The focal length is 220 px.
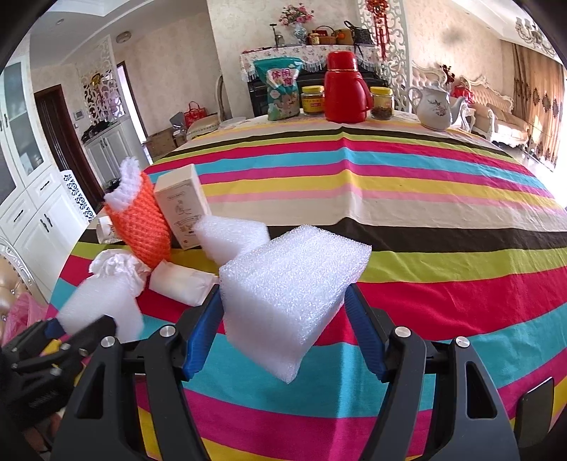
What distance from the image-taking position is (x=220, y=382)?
0.153m

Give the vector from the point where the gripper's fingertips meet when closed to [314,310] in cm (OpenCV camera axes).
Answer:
(1.1, -0.3, -3.9)

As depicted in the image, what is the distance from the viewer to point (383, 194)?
311 millimetres

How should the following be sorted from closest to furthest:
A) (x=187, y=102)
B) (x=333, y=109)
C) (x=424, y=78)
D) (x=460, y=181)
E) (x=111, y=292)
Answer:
(x=111, y=292) → (x=460, y=181) → (x=333, y=109) → (x=424, y=78) → (x=187, y=102)

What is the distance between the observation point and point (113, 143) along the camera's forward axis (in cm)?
216.8

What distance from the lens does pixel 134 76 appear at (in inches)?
97.86

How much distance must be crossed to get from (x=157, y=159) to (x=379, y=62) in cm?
376.3

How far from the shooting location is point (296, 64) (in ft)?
1.928

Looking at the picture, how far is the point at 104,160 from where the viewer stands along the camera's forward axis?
2255 millimetres

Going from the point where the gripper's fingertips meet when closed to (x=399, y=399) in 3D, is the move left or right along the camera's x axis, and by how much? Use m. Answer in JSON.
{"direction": "right", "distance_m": 0.028}

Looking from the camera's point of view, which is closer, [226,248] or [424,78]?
[226,248]

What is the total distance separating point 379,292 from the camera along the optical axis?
197 millimetres

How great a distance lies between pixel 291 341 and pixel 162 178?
0.250 metres

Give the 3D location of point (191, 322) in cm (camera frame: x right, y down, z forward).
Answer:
(-3.6, 3.4, 7.4)

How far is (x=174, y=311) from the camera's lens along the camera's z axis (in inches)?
8.37

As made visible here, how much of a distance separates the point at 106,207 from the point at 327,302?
0.232 m

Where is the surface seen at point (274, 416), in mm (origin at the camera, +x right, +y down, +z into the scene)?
(-9, 144, 127)

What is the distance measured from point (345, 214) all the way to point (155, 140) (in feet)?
13.685

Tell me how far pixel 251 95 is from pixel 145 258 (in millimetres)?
2270

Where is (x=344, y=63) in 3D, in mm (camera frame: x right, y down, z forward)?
(175, -502, 482)

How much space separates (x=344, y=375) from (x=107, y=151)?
3573 millimetres

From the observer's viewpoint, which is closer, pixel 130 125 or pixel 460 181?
pixel 460 181

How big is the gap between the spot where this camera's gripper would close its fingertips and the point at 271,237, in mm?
155

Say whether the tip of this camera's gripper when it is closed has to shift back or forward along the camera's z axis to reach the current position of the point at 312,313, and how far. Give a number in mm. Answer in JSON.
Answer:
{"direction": "back", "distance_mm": 40}

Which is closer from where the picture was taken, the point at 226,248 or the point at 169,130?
the point at 226,248

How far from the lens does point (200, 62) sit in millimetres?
2700

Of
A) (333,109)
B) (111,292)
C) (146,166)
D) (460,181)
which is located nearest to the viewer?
(111,292)
